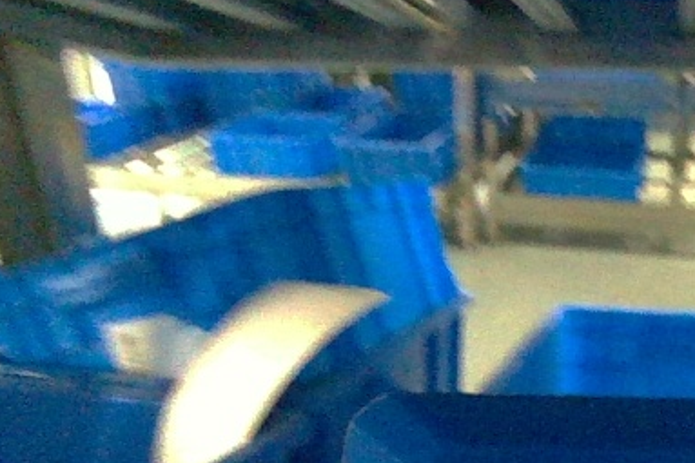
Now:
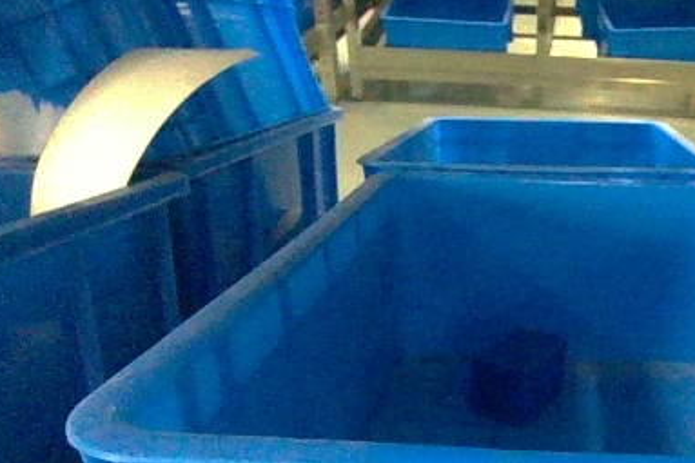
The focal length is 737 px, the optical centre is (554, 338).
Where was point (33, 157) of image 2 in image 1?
[173, 379]
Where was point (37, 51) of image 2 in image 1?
[192, 283]
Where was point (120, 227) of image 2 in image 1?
out of view
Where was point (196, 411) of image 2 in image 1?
out of view
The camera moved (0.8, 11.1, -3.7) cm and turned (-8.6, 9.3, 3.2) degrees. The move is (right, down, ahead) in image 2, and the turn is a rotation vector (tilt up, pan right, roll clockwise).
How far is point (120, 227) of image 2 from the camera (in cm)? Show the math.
Match in image 1: out of view, so can't triangulate
Estimated depth: about 47.0 cm
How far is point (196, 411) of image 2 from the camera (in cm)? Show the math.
Match in image 1: out of view, so can't triangulate
Estimated depth: about 24.0 cm
